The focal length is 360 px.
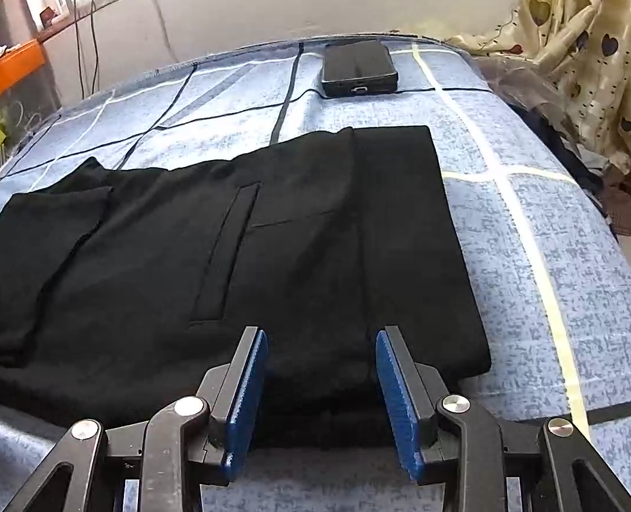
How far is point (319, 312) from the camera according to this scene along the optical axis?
13.7 centimetres

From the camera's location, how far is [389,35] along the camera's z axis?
1.381 feet

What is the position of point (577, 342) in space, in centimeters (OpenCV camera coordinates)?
(11.2, 3.8, 12.1)

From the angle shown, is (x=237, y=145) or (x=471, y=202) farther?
(x=237, y=145)

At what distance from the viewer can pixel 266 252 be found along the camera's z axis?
16.3 cm

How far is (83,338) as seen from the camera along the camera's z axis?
0.507 feet

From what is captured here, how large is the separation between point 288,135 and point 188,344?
192 millimetres

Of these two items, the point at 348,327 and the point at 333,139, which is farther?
the point at 333,139

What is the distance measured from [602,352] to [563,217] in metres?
0.08

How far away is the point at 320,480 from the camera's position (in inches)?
4.30

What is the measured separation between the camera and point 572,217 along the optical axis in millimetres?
165

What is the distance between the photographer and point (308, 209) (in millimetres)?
174

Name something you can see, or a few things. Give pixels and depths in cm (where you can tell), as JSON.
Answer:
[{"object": "black phone", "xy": [359, 68], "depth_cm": 33.7}, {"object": "heart-print curtain", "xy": [606, 9]}]

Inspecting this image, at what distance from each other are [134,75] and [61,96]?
0.25 meters

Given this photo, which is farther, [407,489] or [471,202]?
[471,202]

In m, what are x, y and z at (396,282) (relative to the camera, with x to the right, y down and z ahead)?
(0.032, 0.011, 0.140)

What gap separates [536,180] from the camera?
18.9cm

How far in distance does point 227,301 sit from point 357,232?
64 mm
